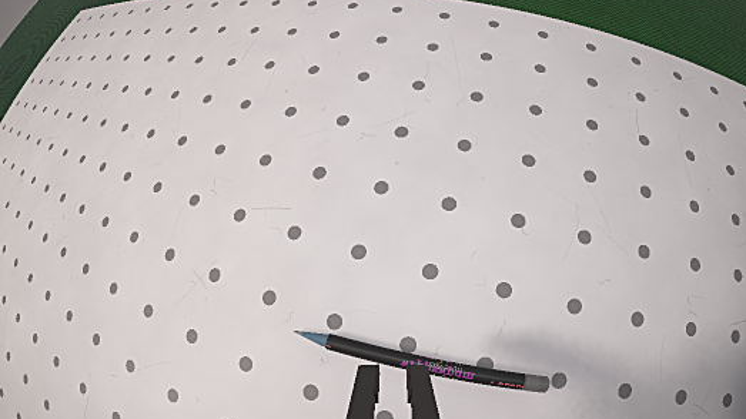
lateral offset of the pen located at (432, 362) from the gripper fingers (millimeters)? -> 18 mm right
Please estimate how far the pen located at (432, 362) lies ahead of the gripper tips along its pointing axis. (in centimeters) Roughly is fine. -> 3 cm
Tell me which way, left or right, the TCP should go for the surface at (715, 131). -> Right
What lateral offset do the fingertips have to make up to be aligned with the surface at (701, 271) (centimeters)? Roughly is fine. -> 18 cm right
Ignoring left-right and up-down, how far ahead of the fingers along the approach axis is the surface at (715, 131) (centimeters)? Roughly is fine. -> 11 cm
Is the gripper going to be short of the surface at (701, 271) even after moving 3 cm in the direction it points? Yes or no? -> Yes
